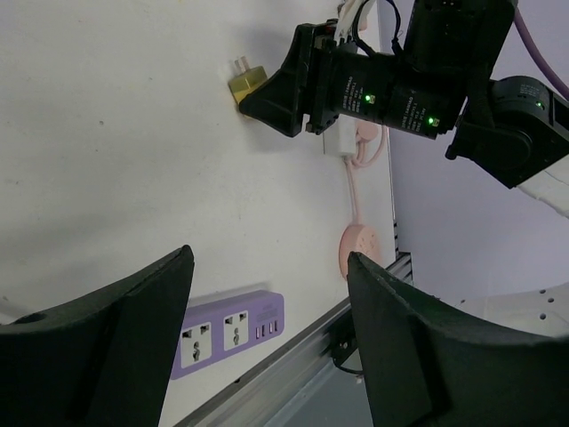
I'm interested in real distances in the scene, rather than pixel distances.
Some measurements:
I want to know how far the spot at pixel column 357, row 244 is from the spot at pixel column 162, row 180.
35.1 centimeters.
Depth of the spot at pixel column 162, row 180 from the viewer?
31.7 centimeters.
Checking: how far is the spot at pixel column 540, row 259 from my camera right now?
67.8 centimeters.
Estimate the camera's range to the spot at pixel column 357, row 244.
56.8 centimeters.
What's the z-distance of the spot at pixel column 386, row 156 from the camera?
73.3 centimeters.
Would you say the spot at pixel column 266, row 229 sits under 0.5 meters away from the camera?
Yep.
